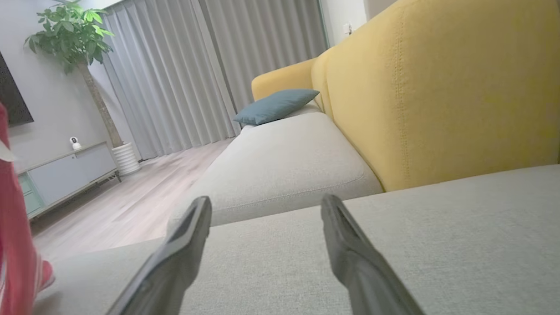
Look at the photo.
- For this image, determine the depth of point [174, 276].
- 7.2 cm.
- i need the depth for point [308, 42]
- 358.1 cm.
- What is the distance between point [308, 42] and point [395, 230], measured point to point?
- 359.3 cm.
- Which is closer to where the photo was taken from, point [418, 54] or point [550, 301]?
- Point [550, 301].
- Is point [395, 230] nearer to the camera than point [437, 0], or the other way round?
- Point [395, 230].
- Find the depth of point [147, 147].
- 405.5 cm.
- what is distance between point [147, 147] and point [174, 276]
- 445.6 cm.
